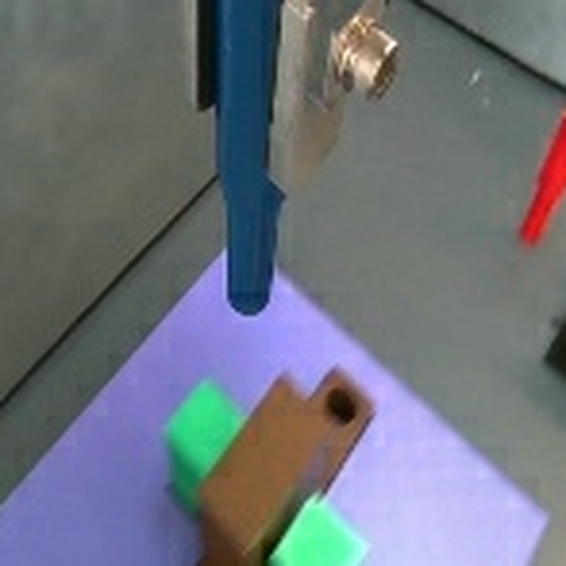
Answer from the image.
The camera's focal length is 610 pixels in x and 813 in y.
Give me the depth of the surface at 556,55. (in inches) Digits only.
24.1
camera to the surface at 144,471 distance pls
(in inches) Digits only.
13.6
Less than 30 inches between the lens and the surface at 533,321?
yes
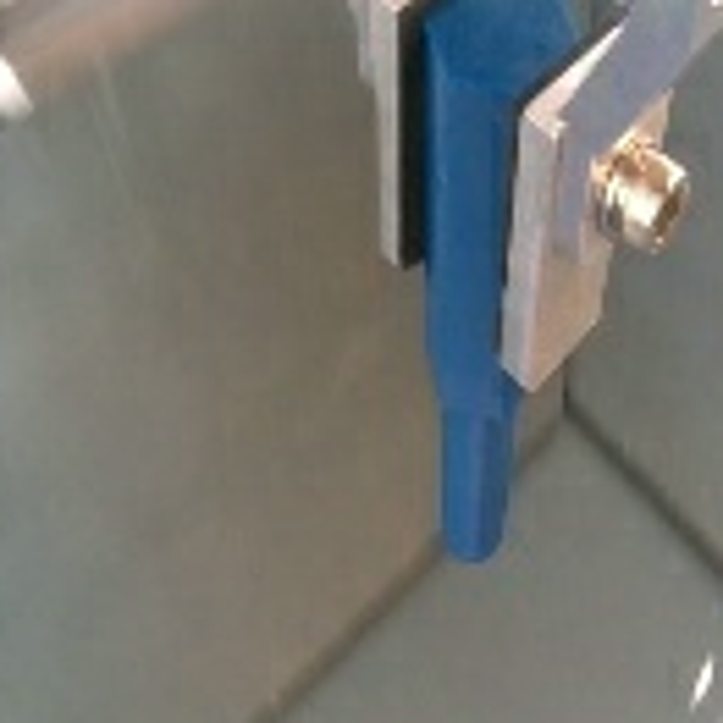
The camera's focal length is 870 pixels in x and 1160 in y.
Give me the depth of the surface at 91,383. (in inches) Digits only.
13.3
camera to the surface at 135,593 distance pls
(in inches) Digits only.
13.5
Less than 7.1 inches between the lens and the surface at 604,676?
no
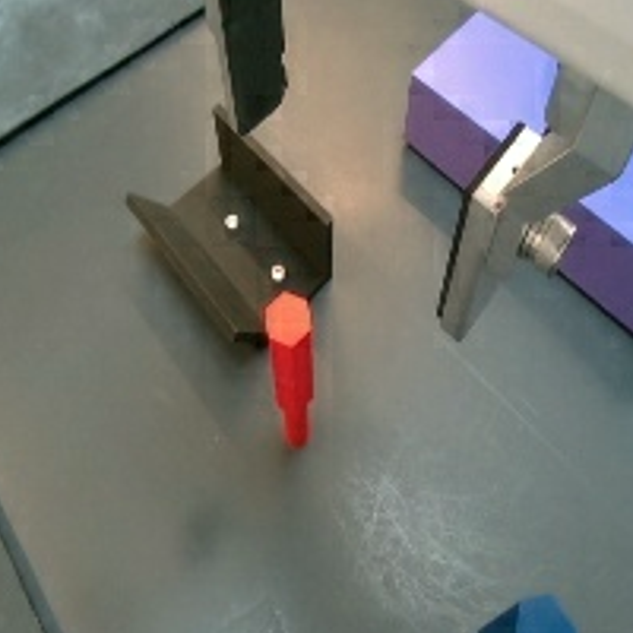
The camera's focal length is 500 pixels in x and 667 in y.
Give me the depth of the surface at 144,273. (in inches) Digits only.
14.3
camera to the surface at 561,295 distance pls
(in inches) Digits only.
13.9
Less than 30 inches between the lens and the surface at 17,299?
yes
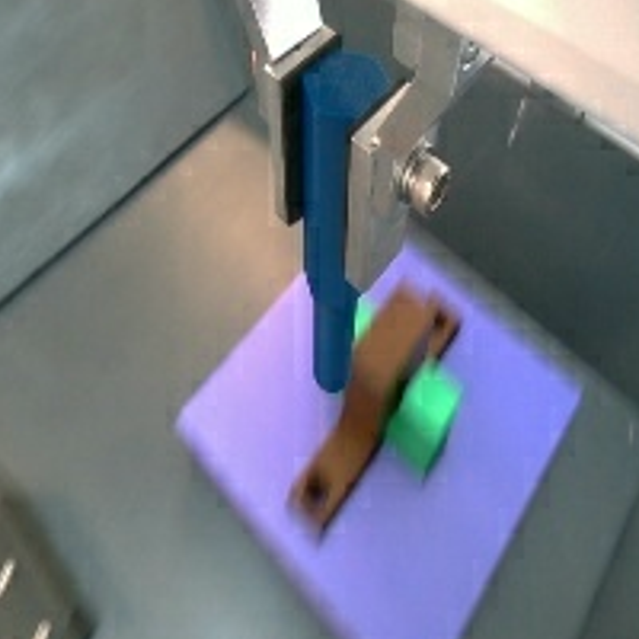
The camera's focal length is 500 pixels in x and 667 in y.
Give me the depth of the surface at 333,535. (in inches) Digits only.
13.8
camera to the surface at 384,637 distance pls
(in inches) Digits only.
12.7
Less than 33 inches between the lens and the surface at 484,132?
yes
